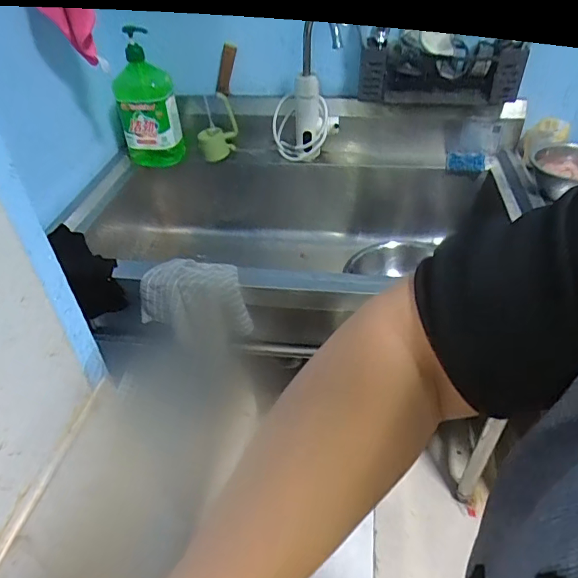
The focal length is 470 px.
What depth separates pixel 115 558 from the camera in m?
0.773

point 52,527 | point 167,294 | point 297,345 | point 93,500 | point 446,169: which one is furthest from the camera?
point 446,169

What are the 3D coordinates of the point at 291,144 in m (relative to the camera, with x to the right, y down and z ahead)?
(0.007, -0.410, 1.326)

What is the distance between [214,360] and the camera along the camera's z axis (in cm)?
95.4

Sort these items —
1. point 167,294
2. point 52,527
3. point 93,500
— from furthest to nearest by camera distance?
point 167,294, point 93,500, point 52,527

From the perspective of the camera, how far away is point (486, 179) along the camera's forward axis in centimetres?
106.6

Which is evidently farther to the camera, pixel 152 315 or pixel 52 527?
pixel 152 315

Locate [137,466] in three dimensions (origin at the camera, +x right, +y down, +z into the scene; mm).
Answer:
(-278, 324, 859)

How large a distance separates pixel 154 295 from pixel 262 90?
984mm

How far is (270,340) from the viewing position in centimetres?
103.6

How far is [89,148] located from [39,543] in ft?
3.282

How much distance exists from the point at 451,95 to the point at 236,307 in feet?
2.718

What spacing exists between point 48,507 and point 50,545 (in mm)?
56

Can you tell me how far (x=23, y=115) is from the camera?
115.9 centimetres

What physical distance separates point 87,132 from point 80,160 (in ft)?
0.280

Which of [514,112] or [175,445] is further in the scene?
[514,112]

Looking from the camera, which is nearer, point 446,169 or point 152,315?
point 152,315

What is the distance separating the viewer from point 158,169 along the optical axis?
137.8 centimetres

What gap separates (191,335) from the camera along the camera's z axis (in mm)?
926

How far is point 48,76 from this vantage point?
1.123 metres

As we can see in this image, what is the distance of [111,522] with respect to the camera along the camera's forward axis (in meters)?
0.786

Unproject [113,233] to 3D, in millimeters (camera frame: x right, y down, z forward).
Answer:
(-529, -167, 1410)

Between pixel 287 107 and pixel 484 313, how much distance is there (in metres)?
1.297
